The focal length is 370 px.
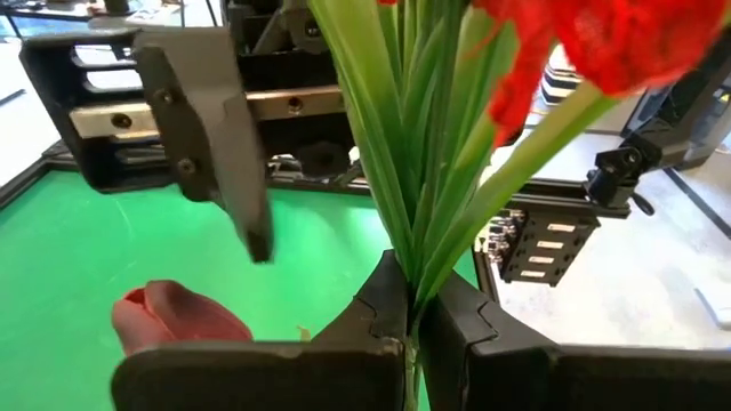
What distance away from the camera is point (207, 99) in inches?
4.20

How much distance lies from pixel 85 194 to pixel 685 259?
99.64 inches

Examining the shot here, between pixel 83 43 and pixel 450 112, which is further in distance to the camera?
pixel 83 43

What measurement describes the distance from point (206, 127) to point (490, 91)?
7.8 cm

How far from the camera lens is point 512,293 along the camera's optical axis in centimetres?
167.4

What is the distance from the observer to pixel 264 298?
0.481 metres

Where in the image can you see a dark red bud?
(171,317)

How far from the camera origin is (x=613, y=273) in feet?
5.991

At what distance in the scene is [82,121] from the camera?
0.128 m

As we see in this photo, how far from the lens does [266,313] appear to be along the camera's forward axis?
464 mm

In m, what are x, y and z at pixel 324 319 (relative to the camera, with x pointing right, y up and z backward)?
(-0.054, -0.136, -0.464)

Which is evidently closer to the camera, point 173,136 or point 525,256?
point 173,136

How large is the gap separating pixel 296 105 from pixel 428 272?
0.088 m

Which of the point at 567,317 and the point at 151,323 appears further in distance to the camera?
the point at 567,317

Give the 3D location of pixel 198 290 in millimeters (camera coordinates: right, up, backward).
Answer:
(-223, -105, -482)

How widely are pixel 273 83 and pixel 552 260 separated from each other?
724mm

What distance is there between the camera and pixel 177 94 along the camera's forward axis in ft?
0.368

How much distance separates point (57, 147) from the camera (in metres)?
0.670
